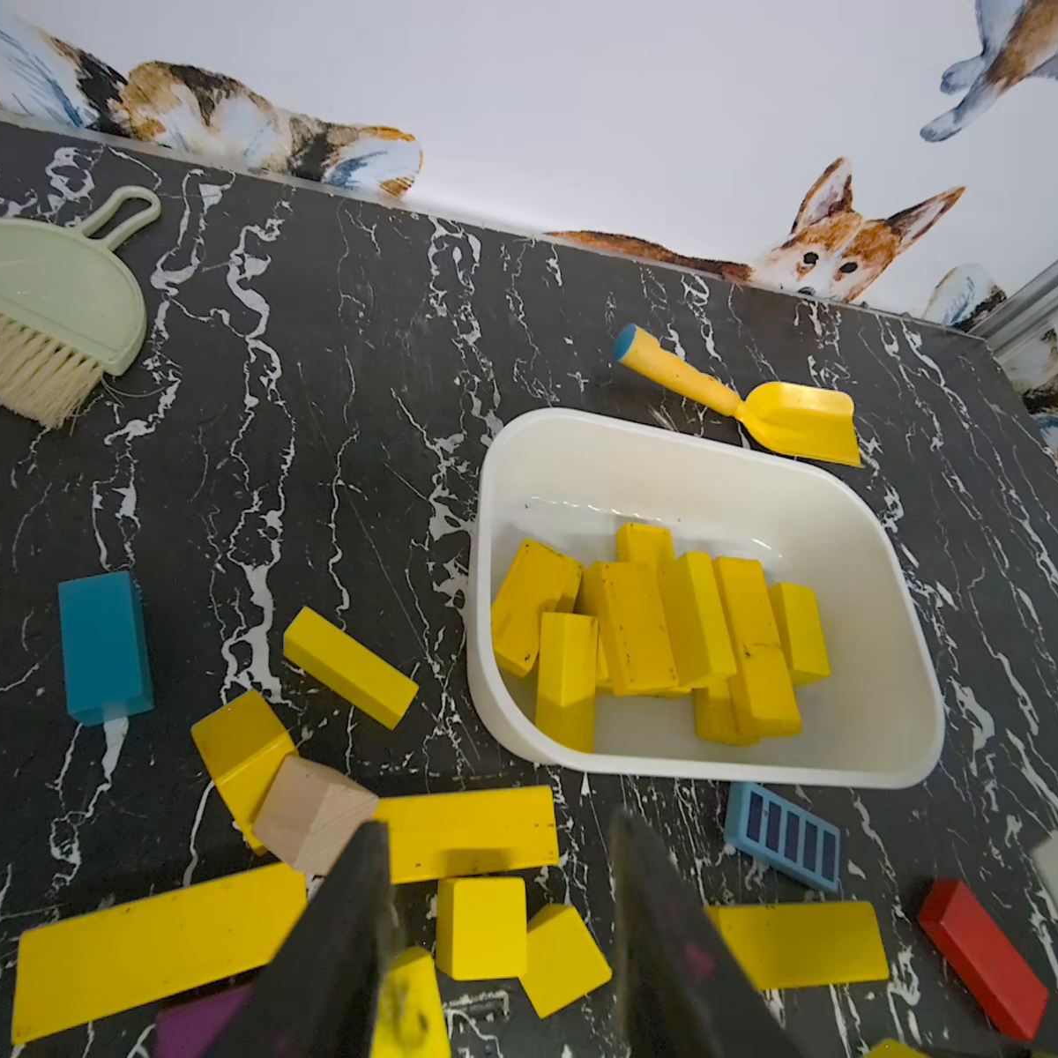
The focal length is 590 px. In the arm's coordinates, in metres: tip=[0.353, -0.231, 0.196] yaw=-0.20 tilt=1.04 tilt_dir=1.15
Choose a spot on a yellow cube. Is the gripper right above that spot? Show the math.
Yellow cube: pixel (480, 926)
Going straight down, the gripper lands at: (355, 874)
Error right in the image ≈ 0.044 m
Error up in the image ≈ -0.017 m
Image right, in the arm's axes = (cos(yaw), sin(yaw)) = (cos(-0.20), sin(-0.20)) = (0.980, -0.199)
Image up, in the arm's axes = (-sin(yaw), cos(yaw)) = (0.199, 0.980)
Move = error right · image right + error up · image up = 0.044 · (0.980, -0.199) + (-0.017) · (0.199, 0.980) = (0.040, -0.025) m
New position = tip + move = (0.353, -0.231) + (0.040, -0.025) = (0.393, -0.256) m
Length of the move = √(0.040² + (-0.025)²) = 0.047 m
Lined up (within 0.02 m)? 0.047 ≥ 0.02, so no
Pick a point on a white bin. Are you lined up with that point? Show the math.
White bin: pixel (639, 467)
Going straight down, the gripper lands at: (355, 874)
Error right in the image ≈ 0.126 m
Error up in the image ≈ 0.184 m
Image right, in the arm's axes = (cos(yaw), sin(yaw)) = (cos(-0.20), sin(-0.20)) = (0.980, -0.199)
Image up, in the arm's axes = (-sin(yaw), cos(yaw)) = (0.199, 0.980)
Move = error right · image right + error up · image up = 0.126 · (0.980, -0.199) + 0.184 · (0.199, 0.980) = (0.160, 0.155) m
New position = tip + move = (0.353, -0.231) + (0.160, 0.155) = (0.513, -0.076) m
Length of the move = √(0.160² + 0.155²) = 0.223 m
Lined up (within 0.02 m)? 0.223 ≥ 0.02, so no
